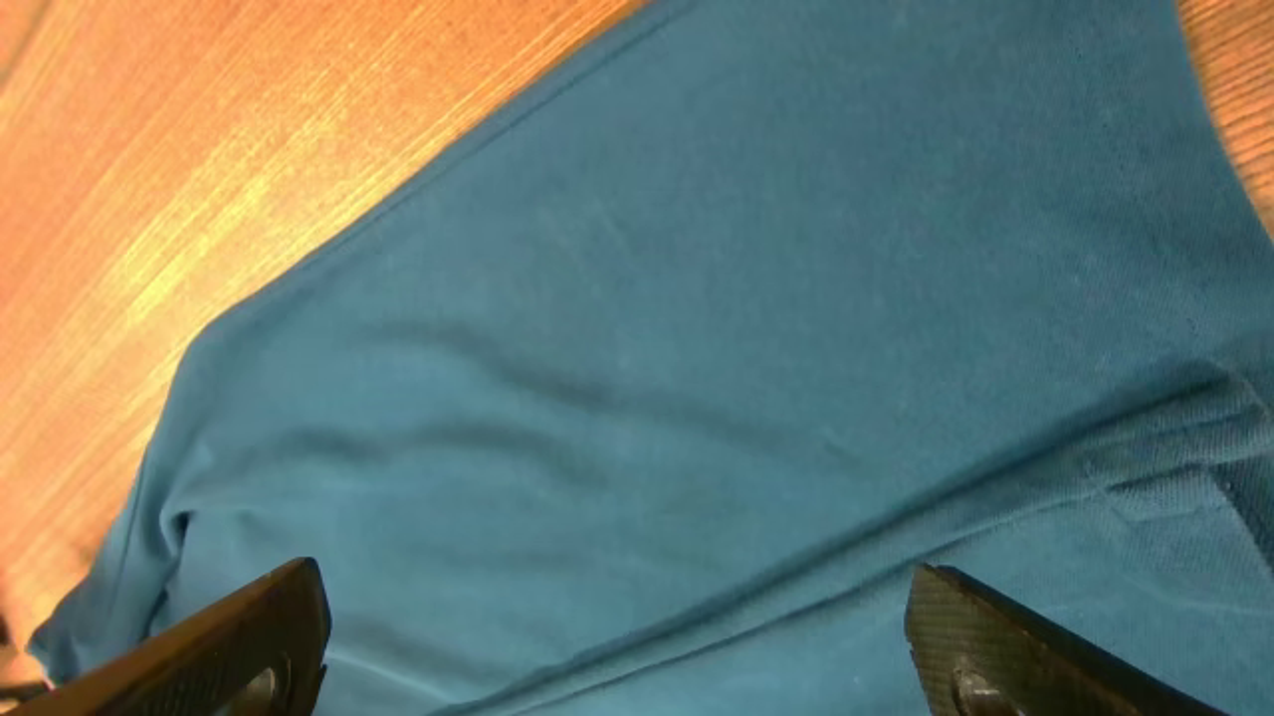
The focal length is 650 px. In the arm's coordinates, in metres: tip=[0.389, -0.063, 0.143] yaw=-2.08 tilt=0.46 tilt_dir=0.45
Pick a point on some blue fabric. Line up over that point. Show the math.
Blue fabric: pixel (799, 321)
Going straight down, the gripper lands at: (792, 386)
Gap right in the picture ≈ 0.002 m
Gap up in the picture ≈ 0.024 m
Picture right, in the arm's axes = (cos(yaw), sin(yaw)) = (cos(-2.08), sin(-2.08)) = (-0.487, -0.873)
Picture up, in the arm's axes = (-sin(yaw), cos(yaw)) = (0.873, -0.487)
Move = gap right × picture right + gap up × picture up = 0.002 × (-0.487, -0.873) + 0.024 × (0.873, -0.487) = (0.020, -0.013) m
New position = tip + move = (0.389, -0.063) + (0.020, -0.013) = (0.409, -0.076) m
Distance to move = √(0.020² + (-0.013)²) = 0.024 m
Lined up before moving (within 0.02 m)? 0.024 ≥ 0.02, so no
